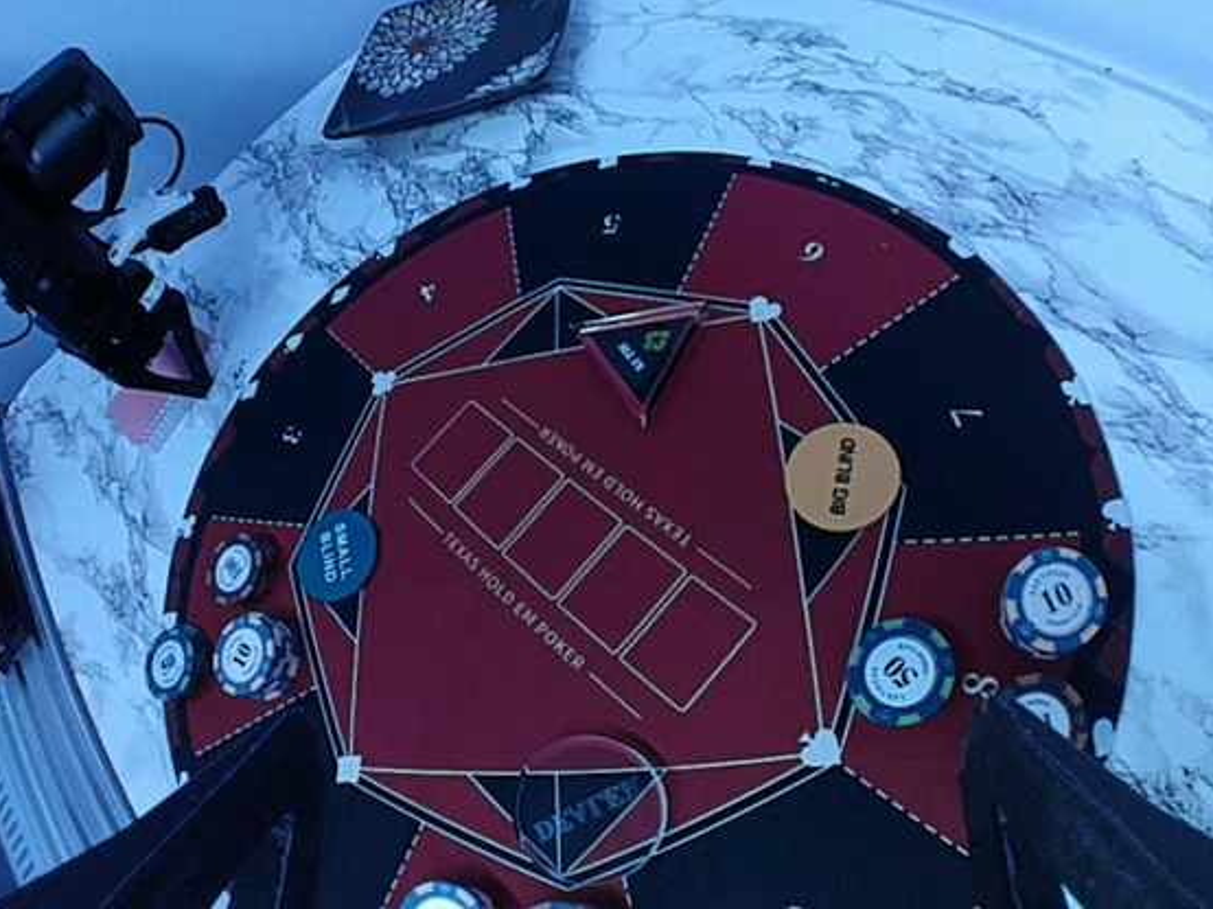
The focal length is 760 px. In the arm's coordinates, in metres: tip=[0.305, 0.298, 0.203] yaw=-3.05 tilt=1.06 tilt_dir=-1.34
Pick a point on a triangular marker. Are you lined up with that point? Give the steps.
Triangular marker: at (636, 349)
Where the gripper would land if it went straight down: (768, 798)
Offset right in the picture ≈ -0.046 m
Offset up in the picture ≈ 0.206 m
Picture right, in the arm's axes = (cos(yaw), sin(yaw)) = (cos(-3.05), sin(-3.05)) = (-0.996, -0.091)
Picture up, in the arm's axes = (-sin(yaw), cos(yaw)) = (0.091, -0.996)
Move = offset right × picture right + offset up × picture up = -0.046 × (-0.996, -0.091) + 0.206 × (0.091, -0.996) = (0.065, -0.201) m
Goal = tip + move = (0.305, 0.298) + (0.065, -0.201) = (0.370, 0.097) m
Length of the move = √(0.065² + (-0.201)²) = 0.211 m
Lined up (within 0.02 m)? 0.211 ≥ 0.02, so no
